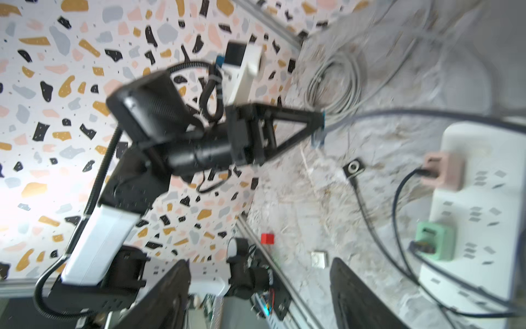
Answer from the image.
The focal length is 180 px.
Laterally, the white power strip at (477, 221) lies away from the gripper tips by 26.3 cm right.
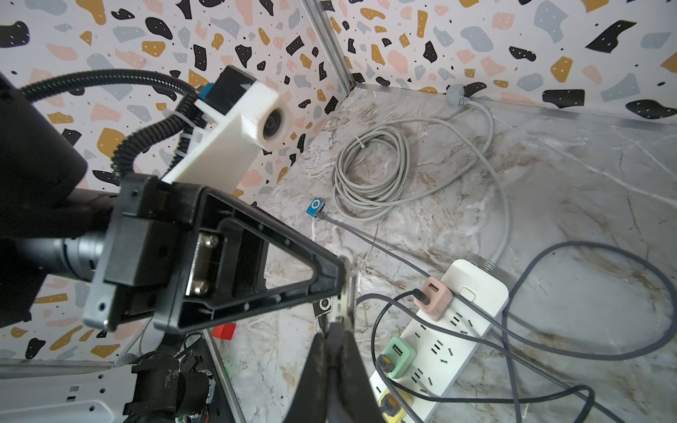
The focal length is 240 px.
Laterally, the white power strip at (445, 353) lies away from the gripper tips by 13.9 cm right.
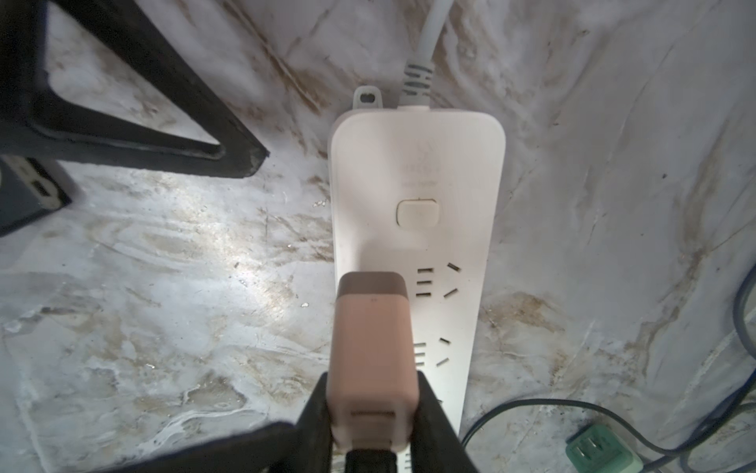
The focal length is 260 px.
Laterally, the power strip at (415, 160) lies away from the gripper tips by 1.5 cm right.
